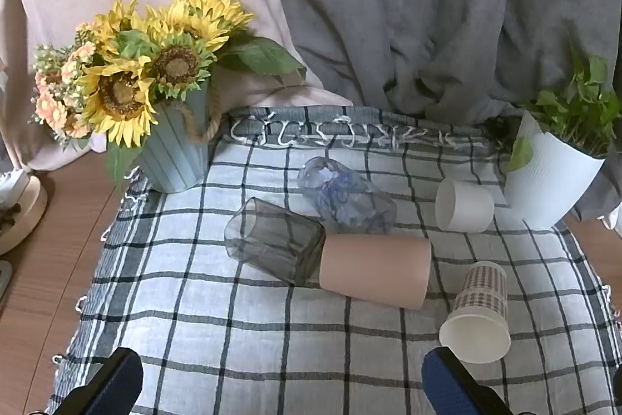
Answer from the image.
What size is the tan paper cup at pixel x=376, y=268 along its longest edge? 4.1 inches
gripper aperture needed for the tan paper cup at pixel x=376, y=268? 2.6 inches
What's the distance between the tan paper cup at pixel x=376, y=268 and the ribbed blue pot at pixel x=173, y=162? 11.6 inches
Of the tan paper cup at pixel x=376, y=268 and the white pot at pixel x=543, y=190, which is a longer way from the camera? the white pot
